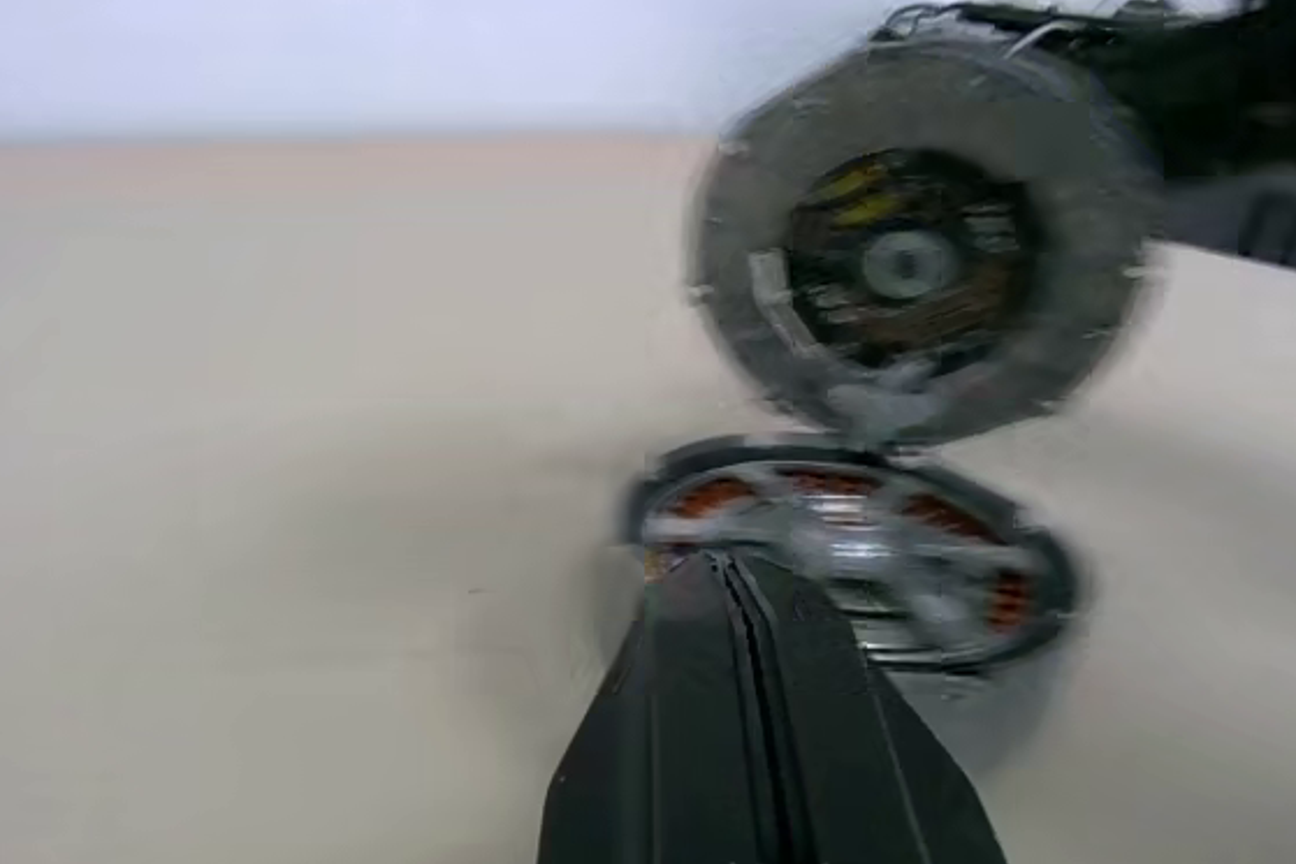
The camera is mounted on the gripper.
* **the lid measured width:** 7.8 centimeters
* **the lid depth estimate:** 15.7 centimeters
